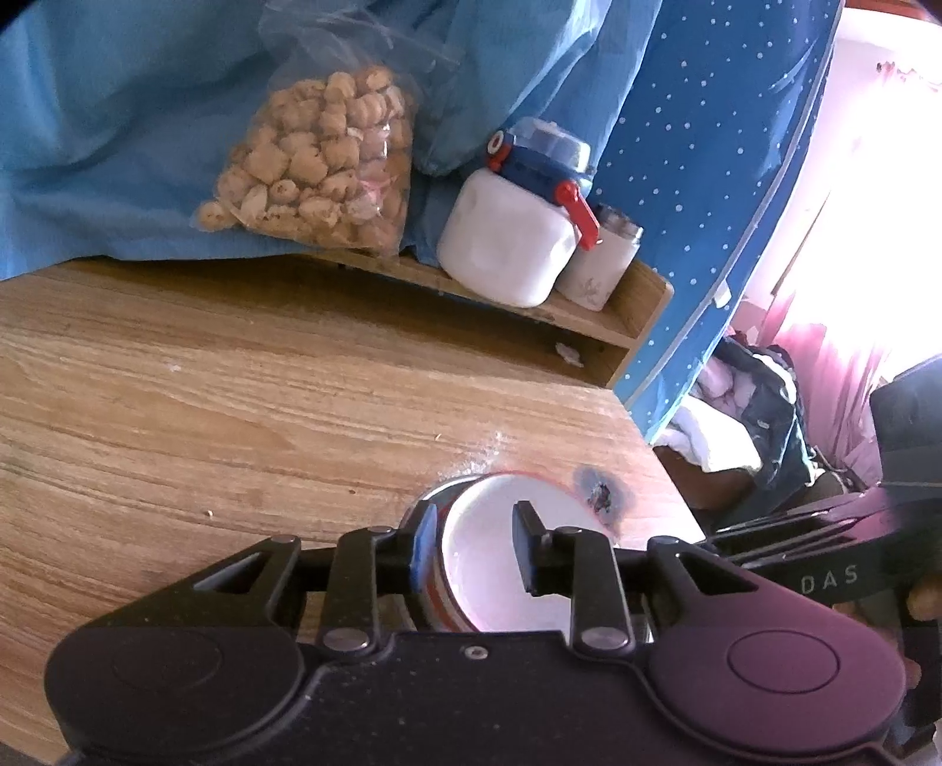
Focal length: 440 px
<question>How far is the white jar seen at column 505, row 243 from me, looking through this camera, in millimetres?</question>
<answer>334 mm</answer>
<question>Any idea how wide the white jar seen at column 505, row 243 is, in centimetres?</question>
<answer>10.6 cm</answer>
